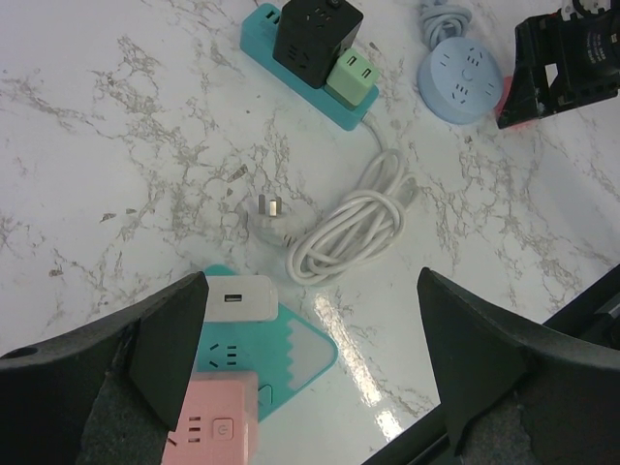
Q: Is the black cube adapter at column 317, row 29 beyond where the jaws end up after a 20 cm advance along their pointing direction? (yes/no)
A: yes
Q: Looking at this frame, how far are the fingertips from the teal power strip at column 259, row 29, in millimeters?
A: ~340 mm
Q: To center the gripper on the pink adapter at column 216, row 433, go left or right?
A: left
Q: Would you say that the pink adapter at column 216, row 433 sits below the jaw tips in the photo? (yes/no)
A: yes
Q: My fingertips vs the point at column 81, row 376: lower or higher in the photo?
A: higher
